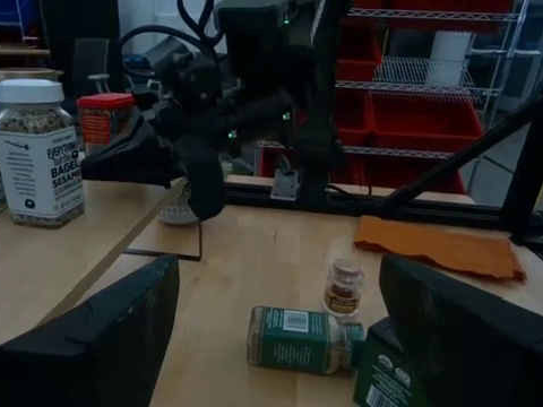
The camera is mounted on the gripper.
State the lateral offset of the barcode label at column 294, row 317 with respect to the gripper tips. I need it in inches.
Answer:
Best guess: 1.3 in to the right.
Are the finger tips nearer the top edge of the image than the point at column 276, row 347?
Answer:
Yes.
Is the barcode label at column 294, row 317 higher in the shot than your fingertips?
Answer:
No.
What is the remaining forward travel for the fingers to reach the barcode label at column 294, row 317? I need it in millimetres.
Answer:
About 200 mm along the axis.
